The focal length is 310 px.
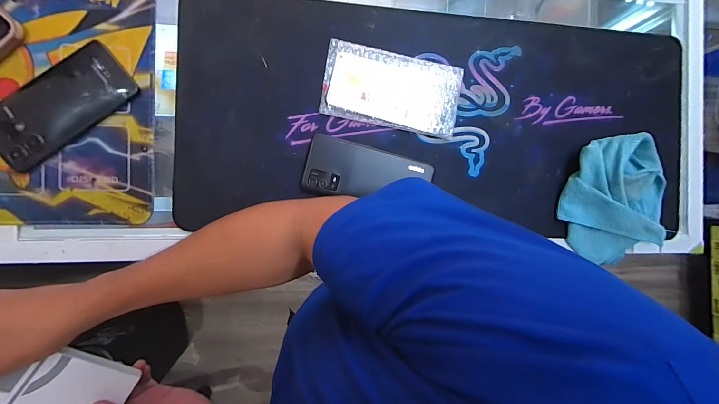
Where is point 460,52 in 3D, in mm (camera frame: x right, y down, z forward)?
(135, -201, 413)

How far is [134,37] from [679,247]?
0.78 metres

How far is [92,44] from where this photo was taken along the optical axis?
35.2 cm

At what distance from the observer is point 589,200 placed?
1.320 ft

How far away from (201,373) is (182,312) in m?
0.30

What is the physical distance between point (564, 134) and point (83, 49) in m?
0.61

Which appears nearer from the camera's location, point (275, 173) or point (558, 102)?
point (275, 173)

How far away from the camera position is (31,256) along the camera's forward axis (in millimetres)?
354

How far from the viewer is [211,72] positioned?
37.0 centimetres

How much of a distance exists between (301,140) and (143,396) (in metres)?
0.39

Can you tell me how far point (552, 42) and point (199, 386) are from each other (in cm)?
172.1

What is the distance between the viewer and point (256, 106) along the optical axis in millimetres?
381

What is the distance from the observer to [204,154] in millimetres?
375

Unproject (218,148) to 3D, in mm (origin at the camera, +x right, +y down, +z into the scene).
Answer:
(-173, -66, 378)

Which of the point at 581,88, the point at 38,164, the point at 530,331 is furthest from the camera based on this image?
the point at 581,88

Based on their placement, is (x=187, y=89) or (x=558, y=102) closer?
(x=187, y=89)

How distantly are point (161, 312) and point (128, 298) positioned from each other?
1080mm

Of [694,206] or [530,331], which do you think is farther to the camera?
[694,206]

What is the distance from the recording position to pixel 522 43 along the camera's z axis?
1.383ft

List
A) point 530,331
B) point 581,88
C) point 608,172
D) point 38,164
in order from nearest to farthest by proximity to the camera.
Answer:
point 530,331 < point 38,164 < point 608,172 < point 581,88

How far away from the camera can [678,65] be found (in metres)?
0.45

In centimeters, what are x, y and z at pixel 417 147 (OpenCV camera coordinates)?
(7.6, -7.2, 40.3)

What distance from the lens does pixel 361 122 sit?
395 millimetres
